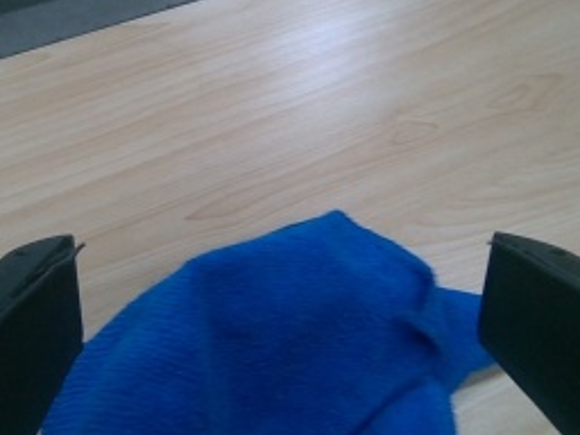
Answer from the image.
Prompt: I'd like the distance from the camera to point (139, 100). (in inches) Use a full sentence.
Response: Relative to the camera, point (139, 100) sits at a depth of 12 inches.

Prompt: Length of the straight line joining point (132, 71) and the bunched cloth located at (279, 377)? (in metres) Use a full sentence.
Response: The distance from point (132, 71) to the bunched cloth located at (279, 377) is 0.24 metres.

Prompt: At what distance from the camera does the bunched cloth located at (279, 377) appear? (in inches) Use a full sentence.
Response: The camera is separated from the bunched cloth located at (279, 377) by 6 inches.

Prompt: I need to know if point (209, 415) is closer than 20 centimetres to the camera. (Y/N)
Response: Y

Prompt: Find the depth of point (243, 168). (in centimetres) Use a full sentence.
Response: Point (243, 168) appears at a camera distance of 27 centimetres.

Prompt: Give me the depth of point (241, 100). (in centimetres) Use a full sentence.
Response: Seen from the camera, point (241, 100) lies at a depth of 30 centimetres.

